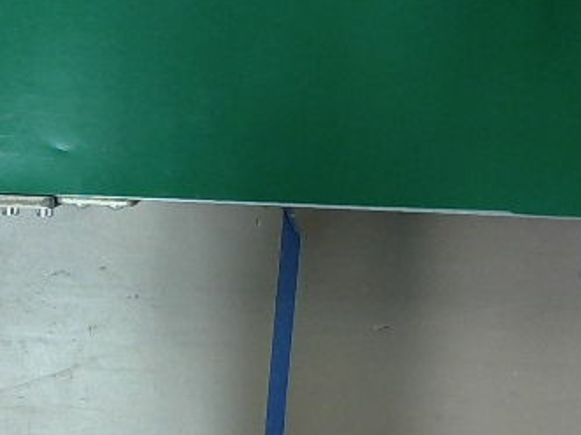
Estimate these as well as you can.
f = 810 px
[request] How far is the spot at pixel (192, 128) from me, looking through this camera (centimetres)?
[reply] 34.2cm
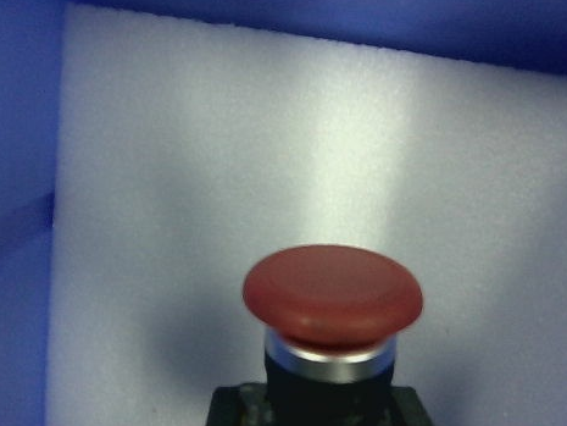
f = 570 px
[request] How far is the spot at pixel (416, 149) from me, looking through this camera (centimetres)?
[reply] 16.3cm
